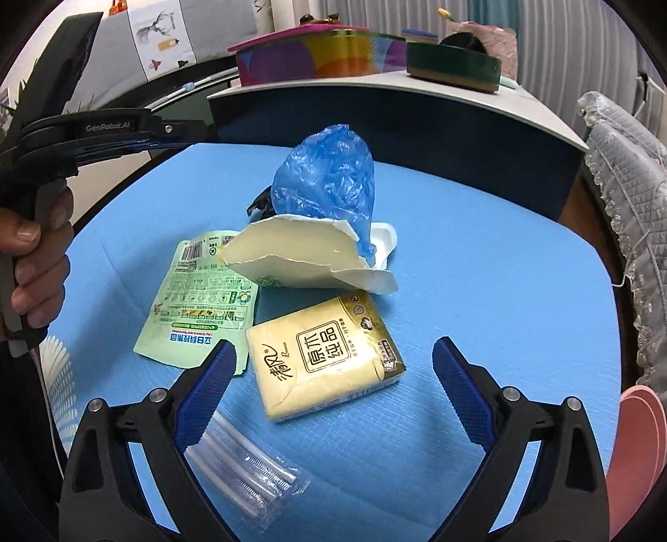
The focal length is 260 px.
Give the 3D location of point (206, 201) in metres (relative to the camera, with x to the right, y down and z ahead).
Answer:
(-0.152, -0.087, 0.274)

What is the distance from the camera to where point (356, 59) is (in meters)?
0.257

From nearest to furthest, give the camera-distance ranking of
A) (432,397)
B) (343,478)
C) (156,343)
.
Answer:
1. (343,478)
2. (432,397)
3. (156,343)

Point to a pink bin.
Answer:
(638,450)

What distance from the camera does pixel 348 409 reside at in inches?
4.94

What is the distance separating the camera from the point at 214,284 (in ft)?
0.609

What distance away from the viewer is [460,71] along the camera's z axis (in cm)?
21.6

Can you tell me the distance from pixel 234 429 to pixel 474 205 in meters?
0.277

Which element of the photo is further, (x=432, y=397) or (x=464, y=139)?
(x=464, y=139)

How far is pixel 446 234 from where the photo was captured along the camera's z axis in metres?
0.203

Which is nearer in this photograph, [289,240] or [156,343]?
[289,240]

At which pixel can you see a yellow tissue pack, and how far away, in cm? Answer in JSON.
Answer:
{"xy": [322, 355], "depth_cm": 12.0}

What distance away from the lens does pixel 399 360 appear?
11.8 centimetres

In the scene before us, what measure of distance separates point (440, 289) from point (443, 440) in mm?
101

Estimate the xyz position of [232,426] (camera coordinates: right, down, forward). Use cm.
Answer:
(-5.8, 8.9, 12.1)

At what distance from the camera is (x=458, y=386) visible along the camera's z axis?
0.084 metres

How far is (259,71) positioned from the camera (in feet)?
1.023

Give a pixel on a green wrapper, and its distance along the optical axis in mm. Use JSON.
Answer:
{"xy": [199, 296], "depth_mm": 179}

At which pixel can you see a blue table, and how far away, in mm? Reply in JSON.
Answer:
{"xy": [479, 259], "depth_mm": 183}

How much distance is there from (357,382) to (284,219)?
0.082m

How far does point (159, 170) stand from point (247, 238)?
1.406ft

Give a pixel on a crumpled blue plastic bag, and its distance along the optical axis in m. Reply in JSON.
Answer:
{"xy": [329, 184], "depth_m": 0.150}
